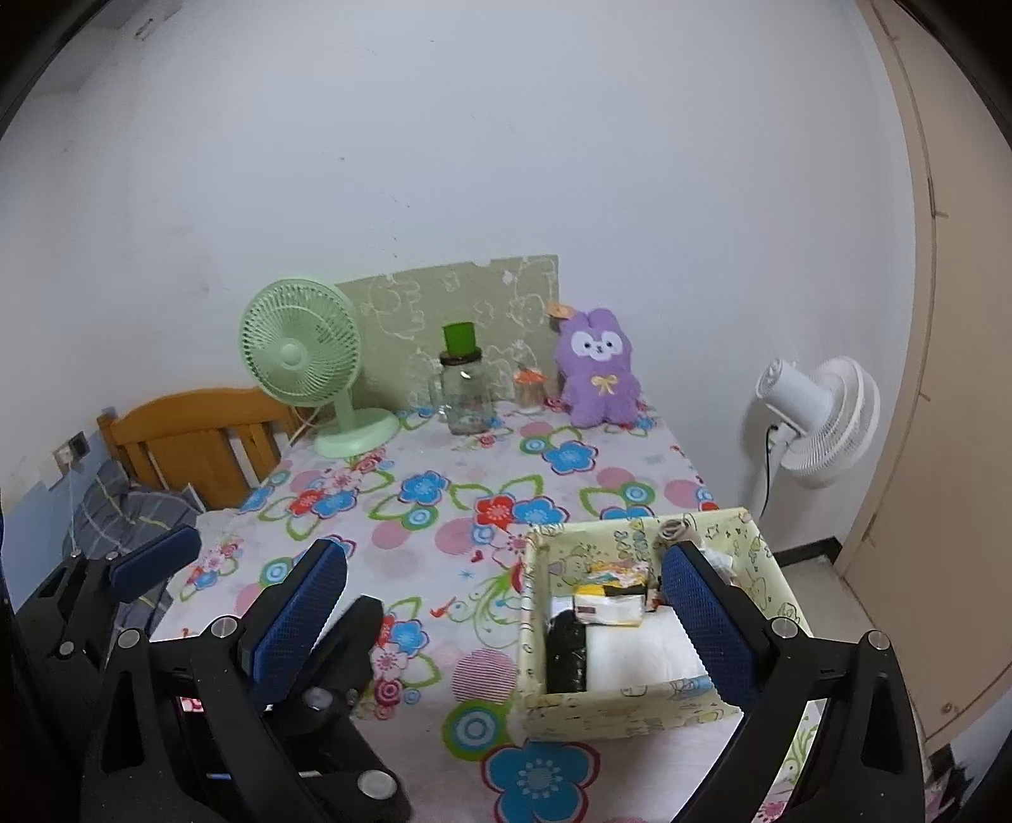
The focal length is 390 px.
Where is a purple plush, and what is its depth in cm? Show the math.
Location: (595, 349)
Edge pixels: (564, 374), (630, 363)
Apparent span = sqrt((630 - 564)^2 + (374 - 363)^2) = 67 px
Physical span: about 11.8 cm
Distance from the camera = focal length * physical span / apparent span = 390 * 11.8 / 67 = 68.7 cm
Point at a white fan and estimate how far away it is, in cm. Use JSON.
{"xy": [827, 409], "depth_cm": 56.7}
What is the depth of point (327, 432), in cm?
70.6
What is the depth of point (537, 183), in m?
0.601
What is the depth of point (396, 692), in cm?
27.4
